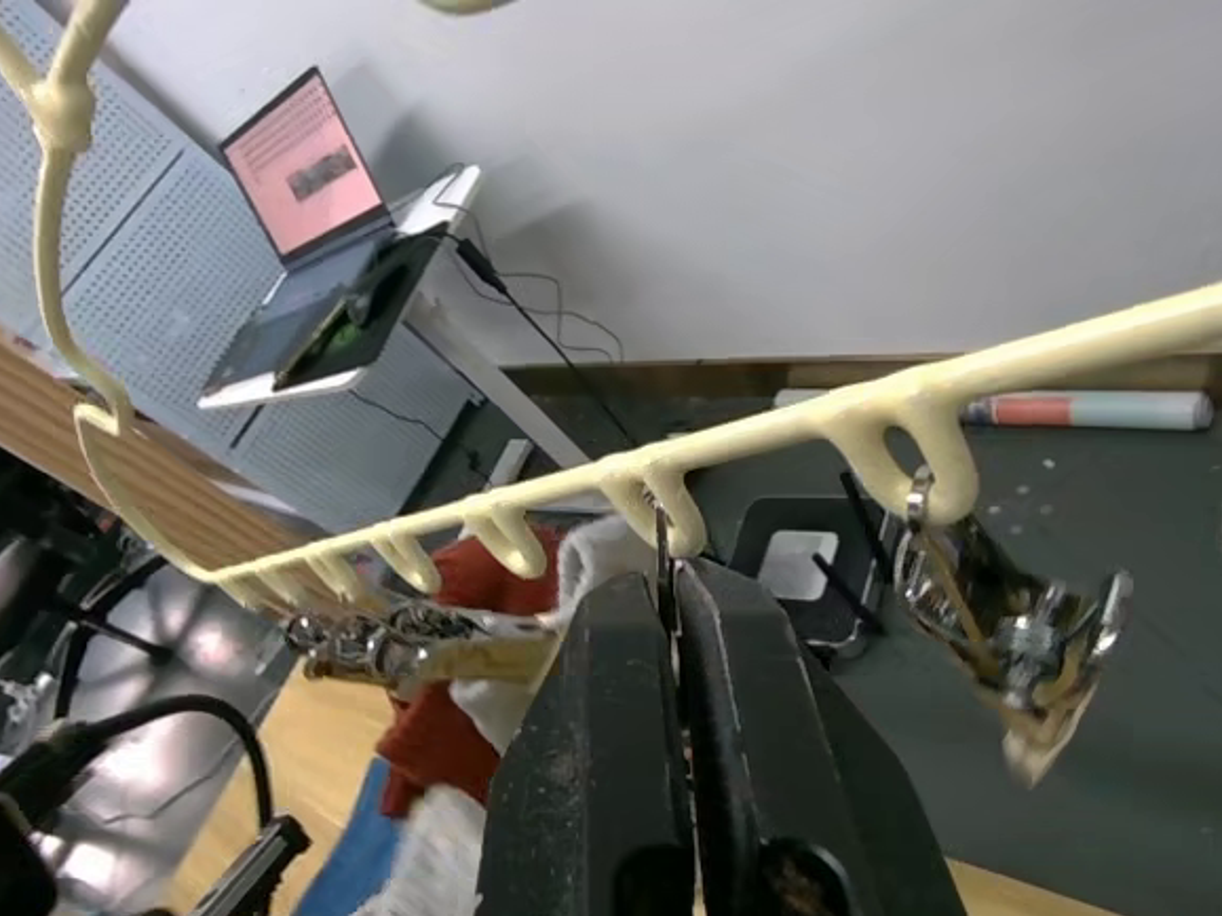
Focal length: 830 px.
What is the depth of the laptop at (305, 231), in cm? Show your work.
True size ≈ 40.6 cm
Edge pixels: (298, 350), (315, 68)
Size in pixels = √((315 - 298)² + (350 - 68)²) = 283 px
Depth = focal length · true size / size in pixels = 830 · 40.6 / 283 = 119.1 cm
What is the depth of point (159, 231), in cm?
159.4
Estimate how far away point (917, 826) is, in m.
0.062
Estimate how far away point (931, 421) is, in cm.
8.6
